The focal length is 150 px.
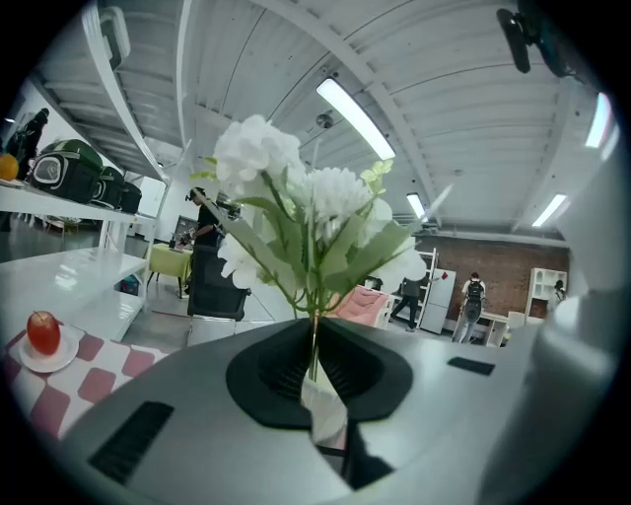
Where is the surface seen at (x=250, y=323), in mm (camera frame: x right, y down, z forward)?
(-853, 1038, 1817)

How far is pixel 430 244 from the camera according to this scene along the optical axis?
3.566 metres

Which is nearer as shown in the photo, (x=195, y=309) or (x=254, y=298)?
(x=195, y=309)

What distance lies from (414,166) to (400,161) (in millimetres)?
351

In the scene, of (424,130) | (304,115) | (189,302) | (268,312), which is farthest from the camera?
(268,312)

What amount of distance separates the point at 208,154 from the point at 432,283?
245.87 inches

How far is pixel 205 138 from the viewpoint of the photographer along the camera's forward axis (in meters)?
2.234

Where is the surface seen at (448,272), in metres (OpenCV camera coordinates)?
(3.095, 0.588, 2.704)

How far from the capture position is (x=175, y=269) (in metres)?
1.612

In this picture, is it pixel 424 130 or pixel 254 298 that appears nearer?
pixel 424 130

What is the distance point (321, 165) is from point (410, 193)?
5.706ft

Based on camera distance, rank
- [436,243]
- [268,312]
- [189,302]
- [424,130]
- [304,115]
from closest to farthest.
[189,302]
[424,130]
[304,115]
[268,312]
[436,243]

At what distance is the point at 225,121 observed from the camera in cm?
173.2

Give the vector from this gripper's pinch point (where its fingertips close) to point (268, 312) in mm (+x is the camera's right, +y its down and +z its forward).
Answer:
(-756, 1036, 2208)

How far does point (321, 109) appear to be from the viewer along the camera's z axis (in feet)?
4.872

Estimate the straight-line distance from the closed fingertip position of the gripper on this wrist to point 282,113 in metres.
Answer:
2.491

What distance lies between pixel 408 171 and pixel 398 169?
0.573ft

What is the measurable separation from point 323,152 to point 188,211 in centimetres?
429.9

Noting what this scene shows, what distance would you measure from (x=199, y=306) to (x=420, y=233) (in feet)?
16.542

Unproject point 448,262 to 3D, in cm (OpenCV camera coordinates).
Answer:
(353.1, 41.2, 310.4)

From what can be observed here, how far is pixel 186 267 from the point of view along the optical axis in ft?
5.545

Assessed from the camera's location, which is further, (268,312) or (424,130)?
(268,312)

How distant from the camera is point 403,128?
4.293 feet

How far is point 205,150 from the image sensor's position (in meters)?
2.661

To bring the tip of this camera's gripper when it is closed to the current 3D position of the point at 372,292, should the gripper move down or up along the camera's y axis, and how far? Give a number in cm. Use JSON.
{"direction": "down", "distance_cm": 52.1}

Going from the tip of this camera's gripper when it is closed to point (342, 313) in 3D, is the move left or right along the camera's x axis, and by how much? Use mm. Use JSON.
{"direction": "right", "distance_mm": 360}

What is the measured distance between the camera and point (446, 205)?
2.503 meters
